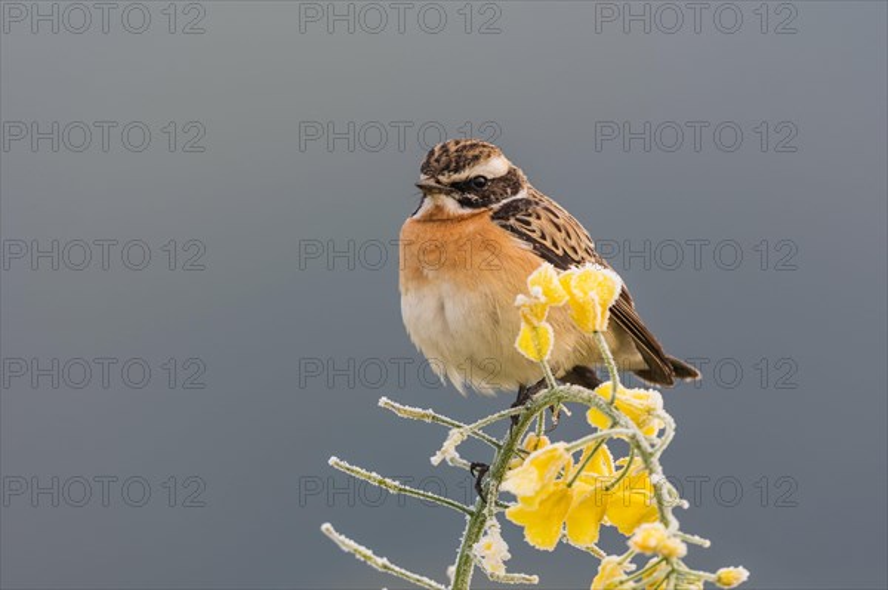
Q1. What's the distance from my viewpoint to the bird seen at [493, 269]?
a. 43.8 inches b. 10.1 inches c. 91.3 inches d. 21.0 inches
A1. d

